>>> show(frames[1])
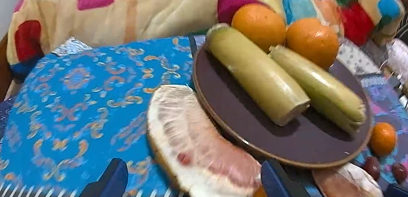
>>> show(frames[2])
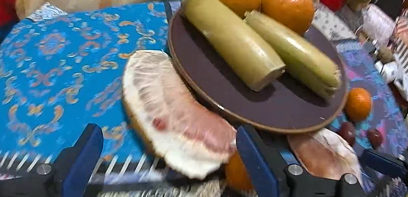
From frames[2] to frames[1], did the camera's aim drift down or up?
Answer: up
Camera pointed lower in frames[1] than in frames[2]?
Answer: no
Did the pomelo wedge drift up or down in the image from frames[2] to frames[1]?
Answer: down
